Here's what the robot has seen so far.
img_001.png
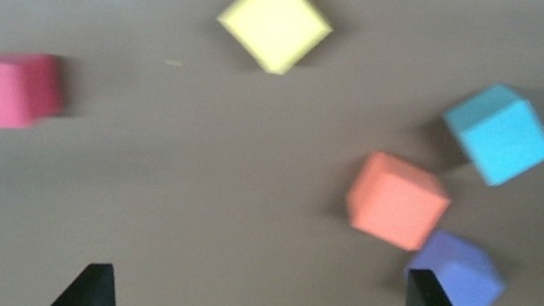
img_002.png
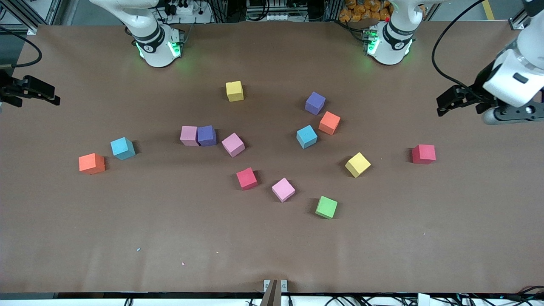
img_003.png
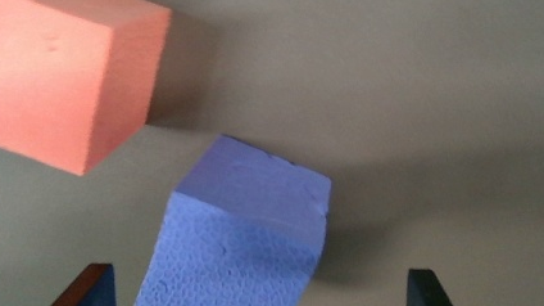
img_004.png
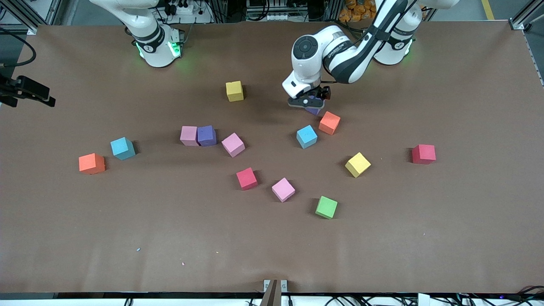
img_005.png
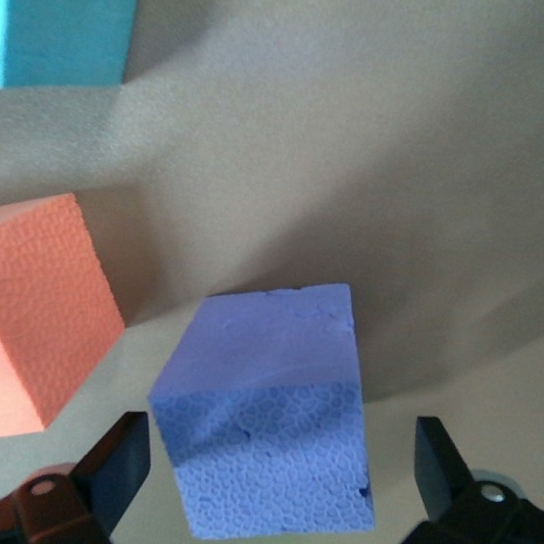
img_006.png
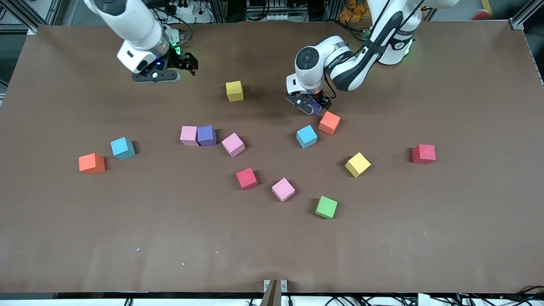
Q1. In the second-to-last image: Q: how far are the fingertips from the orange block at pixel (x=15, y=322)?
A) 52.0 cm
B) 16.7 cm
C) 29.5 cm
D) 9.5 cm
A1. D

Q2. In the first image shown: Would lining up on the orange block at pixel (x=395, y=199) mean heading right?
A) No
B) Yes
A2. B

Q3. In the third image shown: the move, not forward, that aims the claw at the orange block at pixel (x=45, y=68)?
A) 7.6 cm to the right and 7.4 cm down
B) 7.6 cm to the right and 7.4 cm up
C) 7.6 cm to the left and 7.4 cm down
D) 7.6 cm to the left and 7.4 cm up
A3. D

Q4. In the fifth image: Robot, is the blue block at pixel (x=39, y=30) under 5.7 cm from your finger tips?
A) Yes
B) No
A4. B

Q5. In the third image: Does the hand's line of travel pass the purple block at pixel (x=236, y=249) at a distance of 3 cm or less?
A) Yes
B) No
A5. A

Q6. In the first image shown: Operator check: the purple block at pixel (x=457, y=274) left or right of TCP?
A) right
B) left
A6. A

